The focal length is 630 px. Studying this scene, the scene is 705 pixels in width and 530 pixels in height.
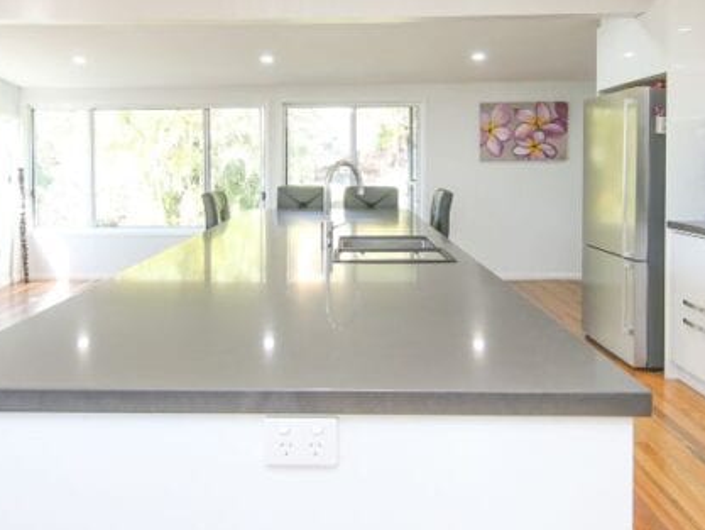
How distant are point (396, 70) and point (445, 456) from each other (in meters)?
5.37

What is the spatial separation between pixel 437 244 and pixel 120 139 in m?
5.06

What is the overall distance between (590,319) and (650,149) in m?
1.33

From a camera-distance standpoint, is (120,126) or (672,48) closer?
(672,48)

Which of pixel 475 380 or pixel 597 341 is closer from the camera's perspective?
pixel 475 380

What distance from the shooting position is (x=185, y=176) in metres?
6.66

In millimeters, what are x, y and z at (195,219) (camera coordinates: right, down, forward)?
(-1723, -556, 6783)

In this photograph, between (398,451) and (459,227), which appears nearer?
(398,451)

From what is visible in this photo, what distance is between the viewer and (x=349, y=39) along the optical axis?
513 cm

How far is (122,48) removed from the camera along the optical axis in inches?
205

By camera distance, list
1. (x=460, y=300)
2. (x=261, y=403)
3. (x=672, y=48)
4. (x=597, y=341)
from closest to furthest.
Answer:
(x=261, y=403), (x=460, y=300), (x=672, y=48), (x=597, y=341)

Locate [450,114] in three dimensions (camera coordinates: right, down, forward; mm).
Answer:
(1012, -1634, 6511)

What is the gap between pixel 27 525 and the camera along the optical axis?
42.4 inches

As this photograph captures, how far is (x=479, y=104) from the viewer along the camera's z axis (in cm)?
651

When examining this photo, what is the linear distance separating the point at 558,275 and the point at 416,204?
166 centimetres

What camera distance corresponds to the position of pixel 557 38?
17.0 ft

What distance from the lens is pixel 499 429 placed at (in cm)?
105

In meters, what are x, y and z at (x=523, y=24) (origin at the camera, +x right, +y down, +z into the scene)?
(1.33, -1.92, 4.78)

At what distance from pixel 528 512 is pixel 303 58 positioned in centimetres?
507

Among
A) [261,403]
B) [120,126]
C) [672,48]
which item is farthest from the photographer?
[120,126]

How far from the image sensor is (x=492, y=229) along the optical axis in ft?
22.1

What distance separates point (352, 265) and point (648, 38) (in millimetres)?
2642

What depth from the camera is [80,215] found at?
21.8 feet
